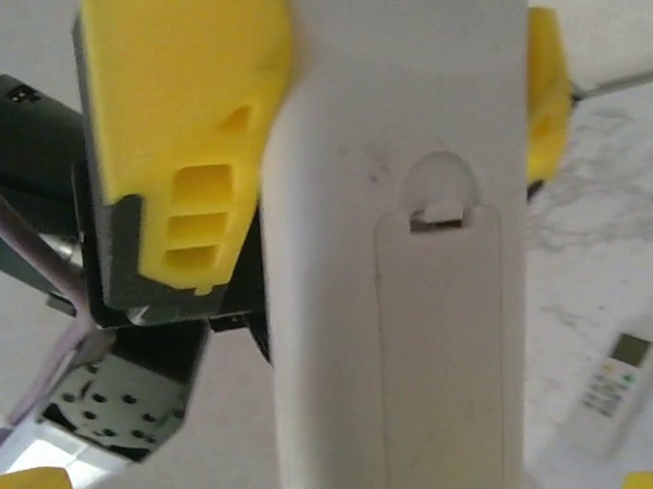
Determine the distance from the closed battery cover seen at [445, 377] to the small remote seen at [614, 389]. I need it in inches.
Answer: It comes to 19 in.
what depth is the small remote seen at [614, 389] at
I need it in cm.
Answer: Estimated at 49 cm.
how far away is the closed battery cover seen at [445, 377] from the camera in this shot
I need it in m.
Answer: About 0.09 m.
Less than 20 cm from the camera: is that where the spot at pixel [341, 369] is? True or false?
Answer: True.
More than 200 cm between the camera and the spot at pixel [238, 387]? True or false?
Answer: False.
